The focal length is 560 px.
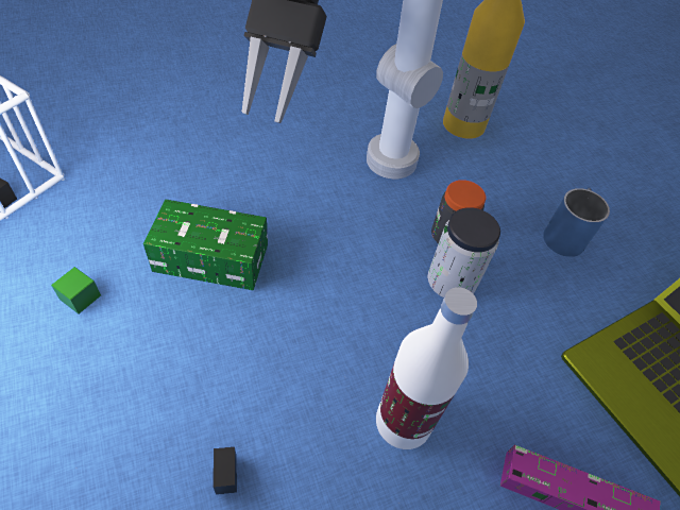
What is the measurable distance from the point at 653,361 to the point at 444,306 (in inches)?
19.43

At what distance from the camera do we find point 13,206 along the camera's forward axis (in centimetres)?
89.8

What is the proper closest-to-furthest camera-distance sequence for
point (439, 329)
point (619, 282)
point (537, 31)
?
point (439, 329) → point (619, 282) → point (537, 31)

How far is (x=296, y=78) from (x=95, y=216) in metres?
0.43

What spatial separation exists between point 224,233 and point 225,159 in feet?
0.80

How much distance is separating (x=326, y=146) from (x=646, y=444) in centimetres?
71.0

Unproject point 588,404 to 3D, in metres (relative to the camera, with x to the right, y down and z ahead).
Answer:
(0.350, 0.211, 0.785)

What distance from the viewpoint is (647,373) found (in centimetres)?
80.8

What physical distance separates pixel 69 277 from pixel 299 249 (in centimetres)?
34.2

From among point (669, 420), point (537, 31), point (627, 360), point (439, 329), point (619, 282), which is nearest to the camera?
point (439, 329)

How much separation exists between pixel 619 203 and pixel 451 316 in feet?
2.27

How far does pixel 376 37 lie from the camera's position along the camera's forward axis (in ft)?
4.28

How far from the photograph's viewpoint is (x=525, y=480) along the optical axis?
26.73 inches

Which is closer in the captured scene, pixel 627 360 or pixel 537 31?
pixel 627 360

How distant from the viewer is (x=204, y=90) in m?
1.13

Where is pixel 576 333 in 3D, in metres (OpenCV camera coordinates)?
(0.363, 0.120, 0.855)

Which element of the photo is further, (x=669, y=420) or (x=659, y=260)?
(x=659, y=260)

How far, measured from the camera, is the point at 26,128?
0.90m

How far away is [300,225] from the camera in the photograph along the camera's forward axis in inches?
36.98

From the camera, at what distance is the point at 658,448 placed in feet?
2.43

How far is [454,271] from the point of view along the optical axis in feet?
2.67

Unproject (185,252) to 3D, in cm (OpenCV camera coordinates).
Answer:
(-22.3, -0.4, 80.2)
